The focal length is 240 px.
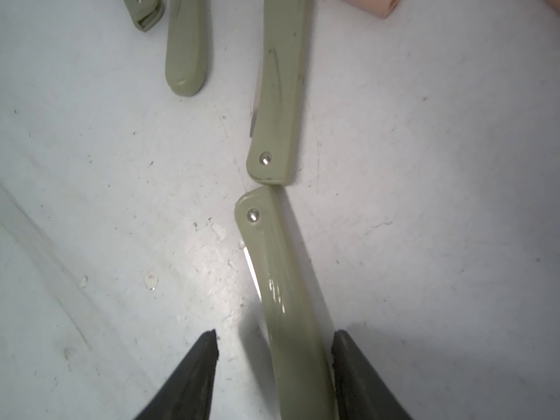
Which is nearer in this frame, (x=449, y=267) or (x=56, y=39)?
(x=449, y=267)

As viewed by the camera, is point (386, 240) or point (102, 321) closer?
point (386, 240)

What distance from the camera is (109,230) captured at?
13.6 cm

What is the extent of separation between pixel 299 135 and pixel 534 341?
0.112m

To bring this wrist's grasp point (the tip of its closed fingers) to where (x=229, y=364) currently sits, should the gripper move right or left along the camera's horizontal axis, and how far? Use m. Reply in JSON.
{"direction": "left", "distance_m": 0.021}

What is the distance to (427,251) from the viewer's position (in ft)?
0.305

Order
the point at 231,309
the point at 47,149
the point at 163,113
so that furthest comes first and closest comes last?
the point at 47,149, the point at 163,113, the point at 231,309

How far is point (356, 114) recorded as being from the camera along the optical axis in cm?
10.7

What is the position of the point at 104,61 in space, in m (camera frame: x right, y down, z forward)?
(-0.119, -0.094, 0.155)

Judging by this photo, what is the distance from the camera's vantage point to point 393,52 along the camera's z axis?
10.6cm

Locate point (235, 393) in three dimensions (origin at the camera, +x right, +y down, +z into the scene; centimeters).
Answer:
(-2.0, 7.7, 10.5)

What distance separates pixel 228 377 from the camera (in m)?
0.107

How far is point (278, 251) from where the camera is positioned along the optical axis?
0.100 meters

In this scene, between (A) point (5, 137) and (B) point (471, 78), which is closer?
(B) point (471, 78)

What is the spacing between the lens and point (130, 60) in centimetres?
14.9

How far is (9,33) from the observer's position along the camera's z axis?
19.2 centimetres

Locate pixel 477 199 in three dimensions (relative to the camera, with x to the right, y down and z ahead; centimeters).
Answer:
(7.5, -0.4, 9.1)

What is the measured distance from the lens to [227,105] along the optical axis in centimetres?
12.5

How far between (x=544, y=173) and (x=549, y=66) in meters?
0.038

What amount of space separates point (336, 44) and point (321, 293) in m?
0.108

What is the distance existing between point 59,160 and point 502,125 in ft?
0.798

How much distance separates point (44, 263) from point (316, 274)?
174 mm

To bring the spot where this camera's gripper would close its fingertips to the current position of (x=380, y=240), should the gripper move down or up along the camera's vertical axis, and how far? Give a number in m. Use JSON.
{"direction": "up", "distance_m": 0.039}

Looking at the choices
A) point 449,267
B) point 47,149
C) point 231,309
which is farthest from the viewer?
point 47,149

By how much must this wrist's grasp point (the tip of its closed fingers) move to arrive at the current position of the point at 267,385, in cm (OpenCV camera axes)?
(-0.3, 2.0, 0.7)

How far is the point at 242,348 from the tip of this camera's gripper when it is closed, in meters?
0.021

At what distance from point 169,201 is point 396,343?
123mm
